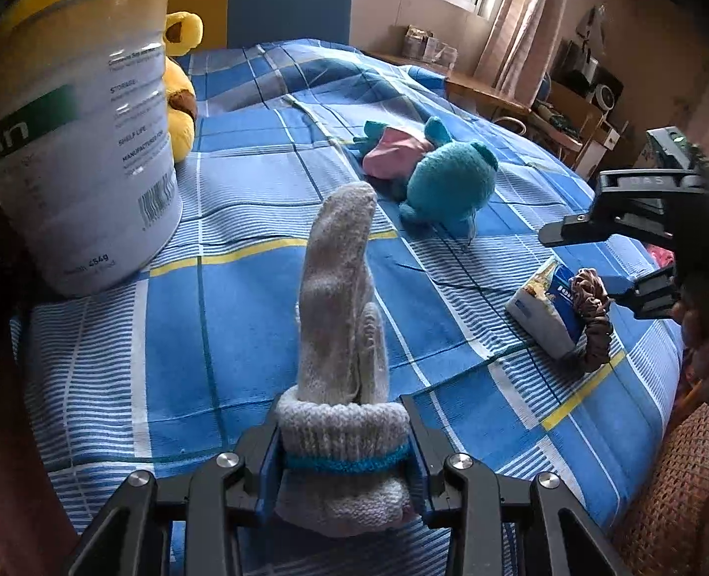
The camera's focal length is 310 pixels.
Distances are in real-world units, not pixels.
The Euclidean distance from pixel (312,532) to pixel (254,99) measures 54.8 cm.
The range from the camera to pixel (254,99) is 41.8 cm.
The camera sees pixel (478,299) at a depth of 18.8 cm.
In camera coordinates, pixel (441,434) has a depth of 8.5 cm.
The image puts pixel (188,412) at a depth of 10.6 cm.
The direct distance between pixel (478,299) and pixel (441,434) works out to 12.3 cm.
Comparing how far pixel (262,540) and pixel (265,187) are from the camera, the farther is pixel (265,187).
